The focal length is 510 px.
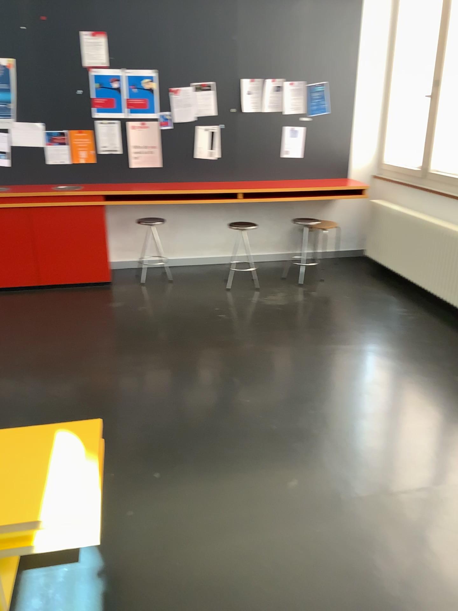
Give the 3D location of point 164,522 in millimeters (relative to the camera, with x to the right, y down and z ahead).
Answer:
(-256, 904, 2055)

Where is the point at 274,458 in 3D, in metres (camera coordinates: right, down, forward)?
(0.22, 0.77, 2.45)

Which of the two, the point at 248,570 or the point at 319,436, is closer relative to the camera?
the point at 248,570

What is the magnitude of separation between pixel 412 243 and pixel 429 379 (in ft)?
5.87

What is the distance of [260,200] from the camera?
4.94 metres

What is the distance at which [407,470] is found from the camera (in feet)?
7.77

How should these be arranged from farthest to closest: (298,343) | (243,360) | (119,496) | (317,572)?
1. (298,343)
2. (243,360)
3. (119,496)
4. (317,572)

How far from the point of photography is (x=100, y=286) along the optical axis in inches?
190

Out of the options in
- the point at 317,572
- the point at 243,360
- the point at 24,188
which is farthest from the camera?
the point at 24,188

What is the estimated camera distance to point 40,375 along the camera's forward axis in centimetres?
320

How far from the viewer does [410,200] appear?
191 inches

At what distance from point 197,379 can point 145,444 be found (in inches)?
27.9

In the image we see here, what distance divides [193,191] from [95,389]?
7.75 ft

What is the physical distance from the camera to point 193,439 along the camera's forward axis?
2596mm

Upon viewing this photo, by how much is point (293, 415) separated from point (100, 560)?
1.28 metres

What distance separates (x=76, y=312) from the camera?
419cm

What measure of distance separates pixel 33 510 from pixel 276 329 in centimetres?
256

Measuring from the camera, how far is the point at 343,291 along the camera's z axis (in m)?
4.72

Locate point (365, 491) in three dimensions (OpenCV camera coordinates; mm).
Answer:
(600, 845, 2230)

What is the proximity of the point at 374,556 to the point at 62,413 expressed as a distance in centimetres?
175

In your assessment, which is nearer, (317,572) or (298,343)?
(317,572)

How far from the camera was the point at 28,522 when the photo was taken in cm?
153

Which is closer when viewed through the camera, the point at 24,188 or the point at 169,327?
the point at 169,327
